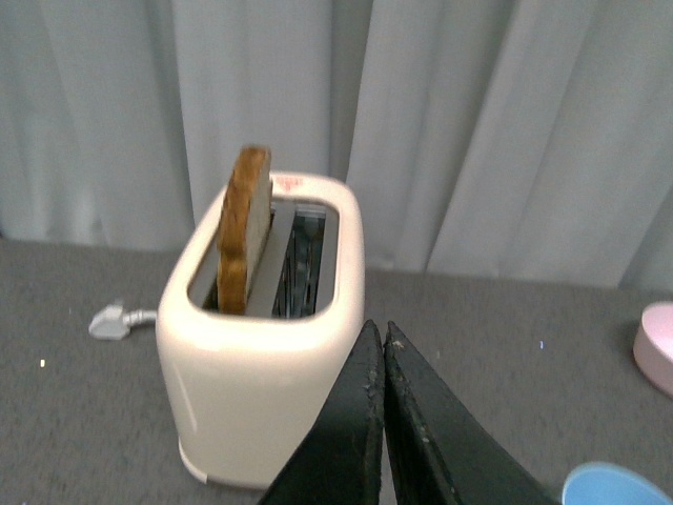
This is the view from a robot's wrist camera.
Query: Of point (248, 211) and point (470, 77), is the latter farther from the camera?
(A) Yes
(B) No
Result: A
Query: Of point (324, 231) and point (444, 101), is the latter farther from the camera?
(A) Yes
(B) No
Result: A
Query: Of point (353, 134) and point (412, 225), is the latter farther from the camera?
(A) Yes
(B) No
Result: A
